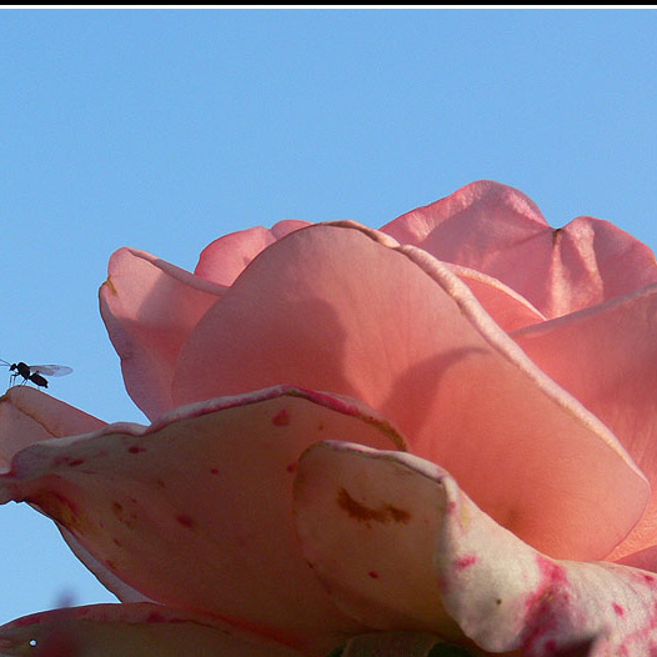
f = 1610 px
Q: depth from camera for the outer rose petal at (525, 586)
Give it in centimetres.
A: It's roughly 15 cm from the lens.
